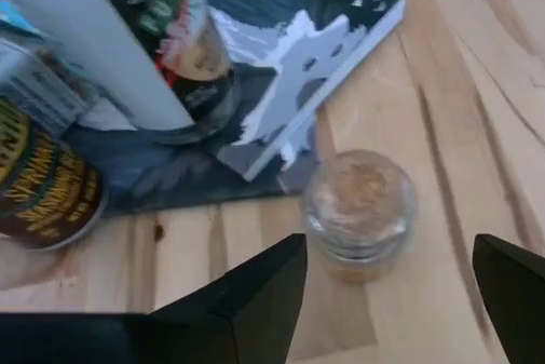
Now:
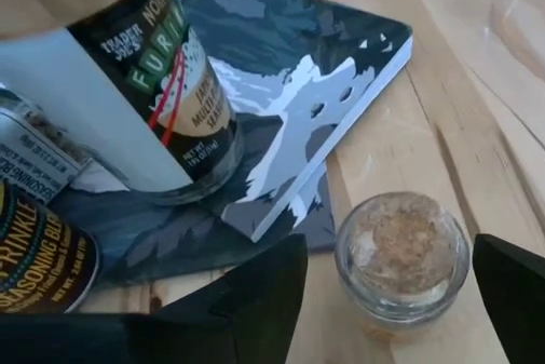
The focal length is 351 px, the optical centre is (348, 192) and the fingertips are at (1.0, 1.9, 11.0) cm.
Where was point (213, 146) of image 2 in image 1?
[213, 90]
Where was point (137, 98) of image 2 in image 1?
[146, 41]
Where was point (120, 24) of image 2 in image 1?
out of view
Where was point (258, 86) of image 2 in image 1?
[255, 38]
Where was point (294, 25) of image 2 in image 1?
out of view
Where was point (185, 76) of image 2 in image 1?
[188, 22]
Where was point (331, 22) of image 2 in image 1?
out of view
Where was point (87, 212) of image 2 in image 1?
[96, 147]
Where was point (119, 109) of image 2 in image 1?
[130, 50]
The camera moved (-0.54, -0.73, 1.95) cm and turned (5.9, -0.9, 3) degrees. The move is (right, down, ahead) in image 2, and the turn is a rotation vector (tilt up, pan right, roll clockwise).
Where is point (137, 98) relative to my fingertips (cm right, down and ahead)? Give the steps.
Same point in image 1: (146, 41)
Lens distortion: small
With the camera's turn undone = (146, 41) rotated by (-5.9, 0.9, -3) degrees = (154, 93)
Disparity in x = 154 - 137 = 17 px
Pixels from centre = 154 - 348 = -194 px
Depth = (focal length · move right - pixels from centre · move ahead) / disparity = (351 · (-0.54) - (-194) · 1.95) / 17 = (-189.54 - (-378.3)) / 17 = 188.76 / 17 = 11.1 cm
Right of the camera = (x - centre x) · depth / focal length = (137 - 348) · 11.1 / 351 = -6.7 cm
Down from the camera = (y - centre y) · depth / focal length = (98 - 192) · 11.1 / 351 = -3.0 cm
From the fingertips = (right, down, depth) - fingertips = (-6.7, -3.0, 11.1) - (1.0, 1.9, 11.0) = (-7.7, -4.9, 0.1) cm
Would closing now pinch that exact spot? no
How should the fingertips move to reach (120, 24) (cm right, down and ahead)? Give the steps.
Same point in image 1: out of view, so can't triangulate
Depth by eye ≈ 9.2 cm
Right of the camera ≈ -6.1 cm
Down from the camera ≈ -4.5 cm
From the fingertips = (right, down, depth) - fingertips = (-6.1, -4.5, 9.2) - (1.0, 1.9, 11.0) = (-7.1, -6.4, -1.8) cm
Would closing now pinch that exact spot? no
